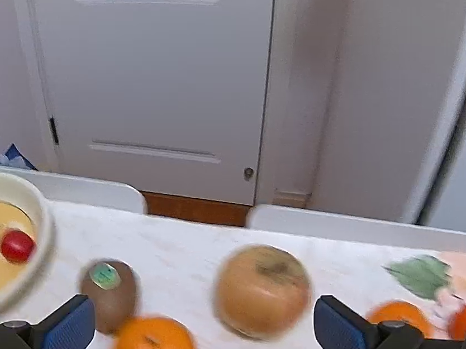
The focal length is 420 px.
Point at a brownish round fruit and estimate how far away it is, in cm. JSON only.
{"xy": [263, 290], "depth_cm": 28.5}
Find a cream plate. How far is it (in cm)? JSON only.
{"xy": [45, 218], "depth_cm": 37.2}
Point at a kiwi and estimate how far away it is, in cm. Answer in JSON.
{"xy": [109, 287], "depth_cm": 31.3}
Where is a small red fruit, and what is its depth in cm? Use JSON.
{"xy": [17, 245], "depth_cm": 35.2}
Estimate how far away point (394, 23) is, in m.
0.529
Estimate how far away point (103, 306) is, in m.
0.306
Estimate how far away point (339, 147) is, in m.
0.971
